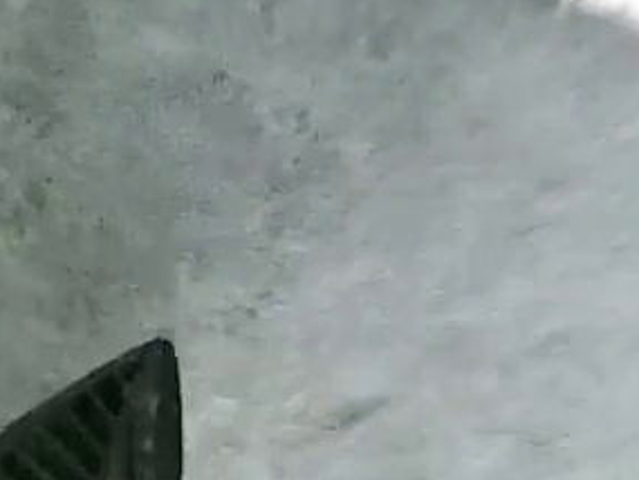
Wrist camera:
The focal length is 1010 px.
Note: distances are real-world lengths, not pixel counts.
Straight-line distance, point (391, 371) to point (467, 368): 17 millimetres.
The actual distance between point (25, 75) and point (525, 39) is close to 98 millimetres.
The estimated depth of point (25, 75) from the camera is 192 millimetres.
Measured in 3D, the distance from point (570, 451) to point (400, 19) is 107 millimetres.
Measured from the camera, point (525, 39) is 200 millimetres away.
